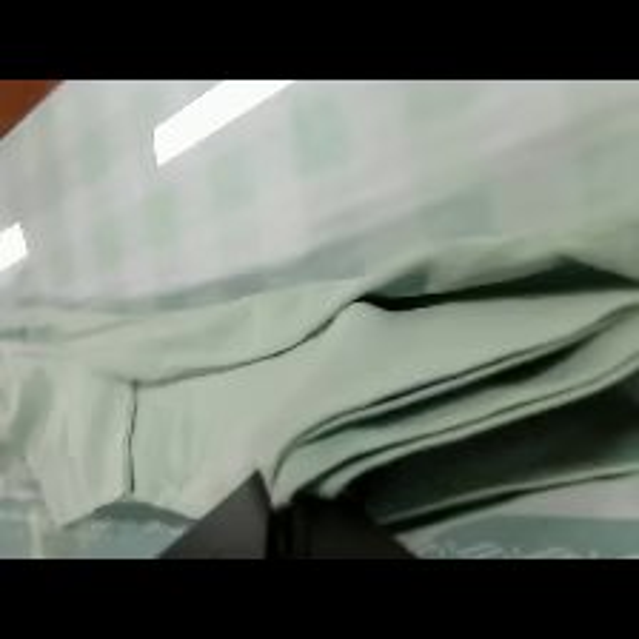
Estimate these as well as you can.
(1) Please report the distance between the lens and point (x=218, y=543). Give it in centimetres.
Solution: Point (x=218, y=543) sits about 13.6cm away.
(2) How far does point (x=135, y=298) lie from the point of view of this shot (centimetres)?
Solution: It's 49.8cm away.
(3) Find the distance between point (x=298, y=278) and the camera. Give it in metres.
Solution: 0.384m.
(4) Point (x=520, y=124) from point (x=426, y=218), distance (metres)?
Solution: It's about 0.059m.
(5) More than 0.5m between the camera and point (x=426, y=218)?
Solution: No
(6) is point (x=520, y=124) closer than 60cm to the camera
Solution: Yes
